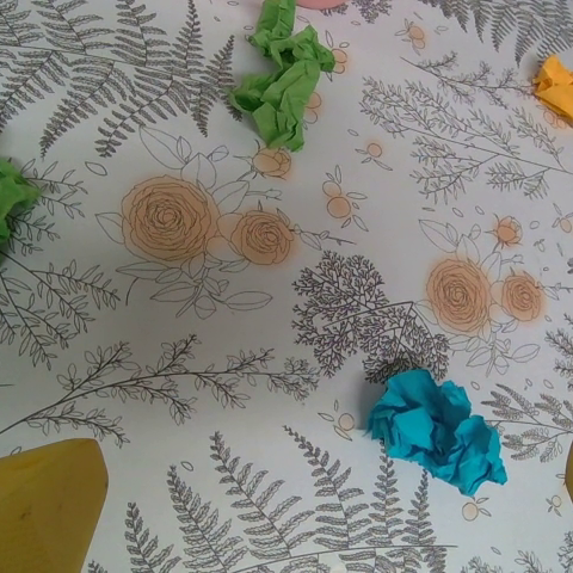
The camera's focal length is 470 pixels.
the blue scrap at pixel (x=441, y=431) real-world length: 5.6 centimetres
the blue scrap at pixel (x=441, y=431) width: 3.7 centimetres
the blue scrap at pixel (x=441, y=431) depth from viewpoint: 20.7 centimetres
